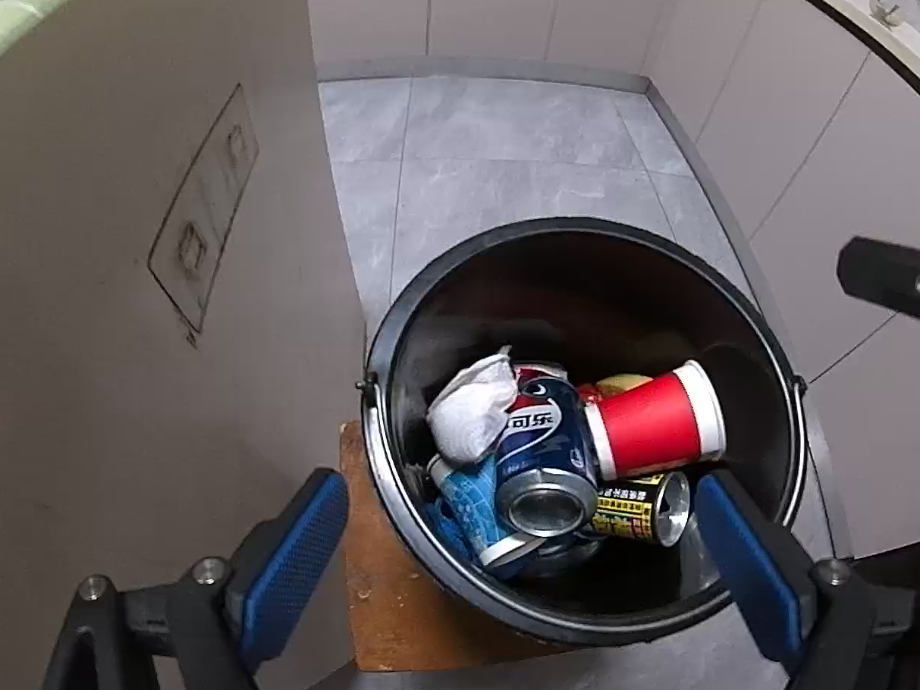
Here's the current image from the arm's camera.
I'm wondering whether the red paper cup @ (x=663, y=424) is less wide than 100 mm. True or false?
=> True
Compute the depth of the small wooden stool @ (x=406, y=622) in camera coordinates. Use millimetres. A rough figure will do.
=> 347 mm
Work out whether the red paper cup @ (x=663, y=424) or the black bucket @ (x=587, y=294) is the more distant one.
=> The black bucket
